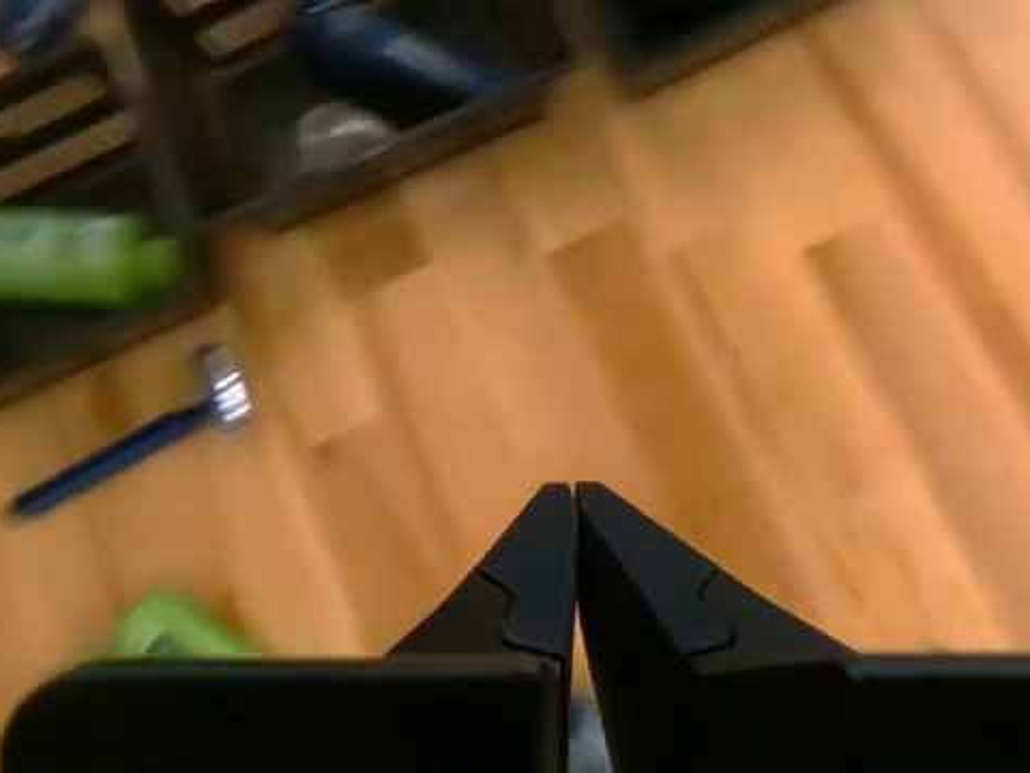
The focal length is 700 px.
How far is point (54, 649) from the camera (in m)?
0.287
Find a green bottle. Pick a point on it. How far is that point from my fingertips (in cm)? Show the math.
Where the fingertips would meet: pixel (583, 506), depth ≈ 10.9 cm
Green bottle: pixel (33, 256), depth ≈ 27.8 cm
Forward = object depth - fingertip depth = 27.8 - 10.9 = 16.9 cm
Right of the fingertips ≈ -20.5 cm
Down from the fingertips ≈ -7.2 cm
Total distance = √(forward² + right² + down²) = √(16.9² + (-20.5)² + (-7.2)²) = 27.5 cm
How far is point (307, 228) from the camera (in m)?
0.297
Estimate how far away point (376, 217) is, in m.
0.295
